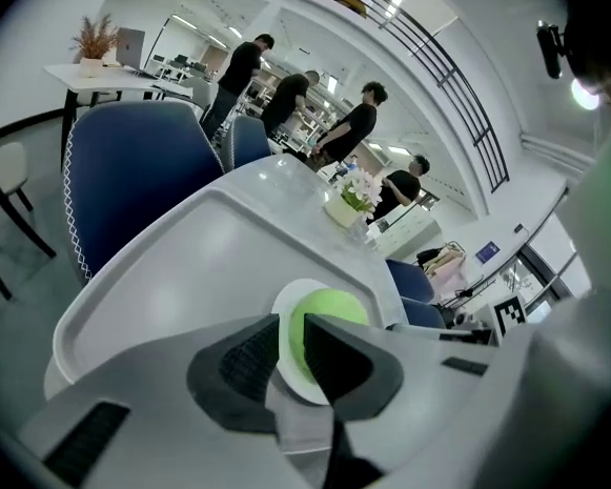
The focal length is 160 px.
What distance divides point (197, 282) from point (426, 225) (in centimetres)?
432.9

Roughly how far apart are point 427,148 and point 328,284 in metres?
4.326

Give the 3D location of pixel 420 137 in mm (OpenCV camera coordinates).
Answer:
(2502, -2255, 2624)

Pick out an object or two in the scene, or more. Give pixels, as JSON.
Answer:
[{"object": "plate", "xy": [294, 294]}]

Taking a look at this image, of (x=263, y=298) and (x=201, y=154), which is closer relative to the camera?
(x=263, y=298)

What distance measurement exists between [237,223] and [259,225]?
0.038 metres

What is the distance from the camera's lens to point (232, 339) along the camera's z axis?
2.74 inches

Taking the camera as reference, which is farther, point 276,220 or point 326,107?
point 326,107

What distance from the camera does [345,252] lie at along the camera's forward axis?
1.499ft

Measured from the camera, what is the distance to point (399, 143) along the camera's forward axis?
3.660m

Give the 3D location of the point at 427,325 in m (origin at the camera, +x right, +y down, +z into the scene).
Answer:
(0.431, 0.285, 0.458)

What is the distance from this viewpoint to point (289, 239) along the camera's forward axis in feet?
0.873

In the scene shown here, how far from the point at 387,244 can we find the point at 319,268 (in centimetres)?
425.2

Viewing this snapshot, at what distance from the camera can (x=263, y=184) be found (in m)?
0.398

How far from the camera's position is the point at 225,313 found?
141 mm

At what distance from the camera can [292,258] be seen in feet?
0.846

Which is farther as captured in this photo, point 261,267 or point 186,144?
point 186,144

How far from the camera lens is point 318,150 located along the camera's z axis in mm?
1391
